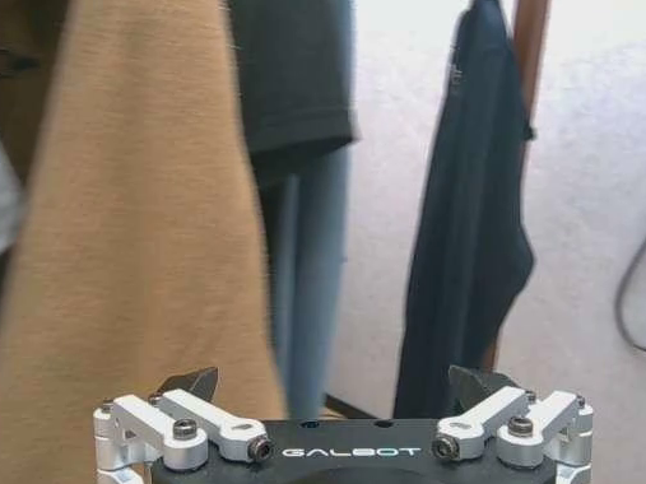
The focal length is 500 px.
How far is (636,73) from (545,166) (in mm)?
327

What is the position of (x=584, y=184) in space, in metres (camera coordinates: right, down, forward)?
(0.765, -0.169, 1.492)

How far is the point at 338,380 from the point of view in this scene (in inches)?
83.83

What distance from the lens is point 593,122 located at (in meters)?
1.469

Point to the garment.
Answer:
(466, 231)

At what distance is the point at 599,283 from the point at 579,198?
10.11 inches

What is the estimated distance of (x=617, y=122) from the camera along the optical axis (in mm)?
1432

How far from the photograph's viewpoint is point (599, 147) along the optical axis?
146.2cm

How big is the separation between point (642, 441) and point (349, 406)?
1.062m

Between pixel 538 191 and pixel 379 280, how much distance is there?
0.684 meters

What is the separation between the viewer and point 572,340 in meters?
1.524

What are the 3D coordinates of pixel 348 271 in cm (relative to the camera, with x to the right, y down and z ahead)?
(10.4, 12.5, 206.9)

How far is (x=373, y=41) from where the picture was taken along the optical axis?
6.404 ft

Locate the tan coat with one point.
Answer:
(130, 204)

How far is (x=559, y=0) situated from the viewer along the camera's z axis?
145.8cm

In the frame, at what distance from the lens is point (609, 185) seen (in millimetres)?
1449
